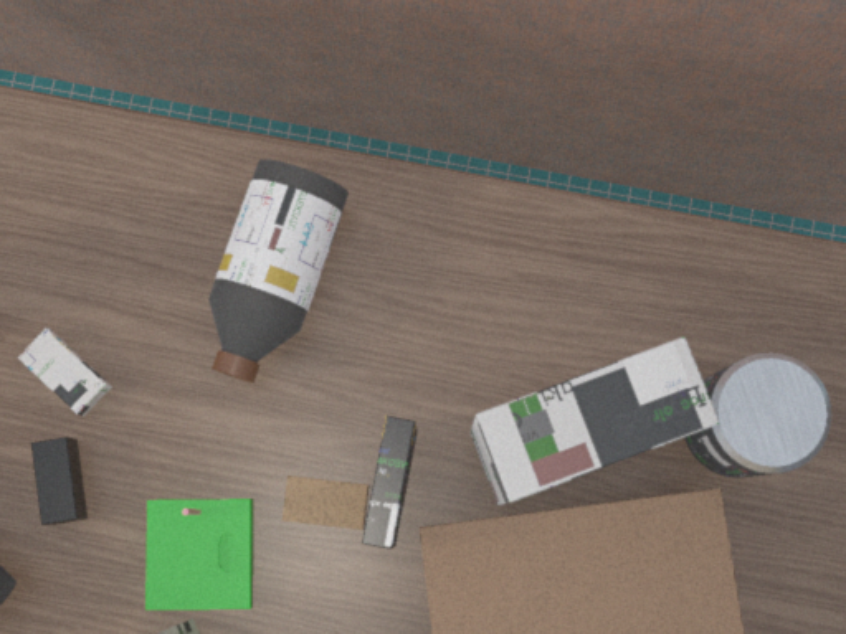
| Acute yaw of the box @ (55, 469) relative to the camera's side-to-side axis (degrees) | 80 degrees |
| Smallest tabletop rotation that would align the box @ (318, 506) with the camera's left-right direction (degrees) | 6 degrees |
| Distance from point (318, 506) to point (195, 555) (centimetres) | 8.8 cm |
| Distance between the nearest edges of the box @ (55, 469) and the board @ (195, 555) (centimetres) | 4.3 cm |
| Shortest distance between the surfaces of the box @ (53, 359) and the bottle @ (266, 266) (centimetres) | 7.6 cm |
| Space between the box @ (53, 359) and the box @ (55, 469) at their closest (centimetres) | 1.6 cm |
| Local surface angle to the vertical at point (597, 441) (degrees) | 90 degrees |
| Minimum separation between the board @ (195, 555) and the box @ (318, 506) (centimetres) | 2.0 cm |
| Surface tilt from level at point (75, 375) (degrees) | 0 degrees |
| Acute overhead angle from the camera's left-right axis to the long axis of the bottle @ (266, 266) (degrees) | 71 degrees |
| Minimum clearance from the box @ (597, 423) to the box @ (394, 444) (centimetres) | 3.6 cm |
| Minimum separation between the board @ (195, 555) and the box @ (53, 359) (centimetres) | 7.5 cm |
